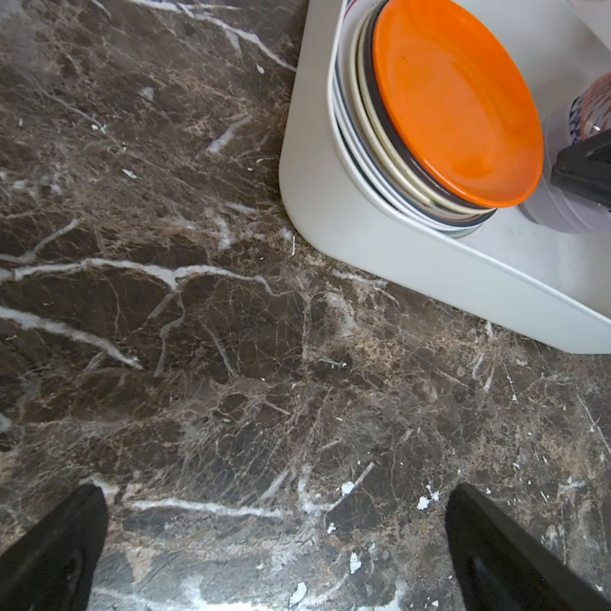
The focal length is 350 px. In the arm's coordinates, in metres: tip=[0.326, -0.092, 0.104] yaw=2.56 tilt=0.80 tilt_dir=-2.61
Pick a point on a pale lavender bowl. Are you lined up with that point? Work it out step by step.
Pale lavender bowl: at (555, 212)
Going straight down, the gripper lands at: (192, 457)
Offset right in the image ≈ 0.296 m
Offset up in the image ≈ 0.174 m
Image right, in the arm's axes = (cos(yaw), sin(yaw)) = (cos(2.56), sin(2.56)) = (-0.836, 0.549)
Image up, in the arm's axes = (-sin(yaw), cos(yaw)) = (-0.549, -0.836)
Move = offset right × image right + offset up × image up = 0.296 × (-0.836, 0.549) + 0.174 × (-0.549, -0.836) = (-0.343, 0.017) m
Target = tip + move = (0.326, -0.092) + (-0.343, 0.017) = (-0.017, -0.075) m
Distance to move = √((-0.343)² + 0.017²) = 0.343 m
Lined up (within 0.02 m)? 0.343 ≥ 0.02, so no
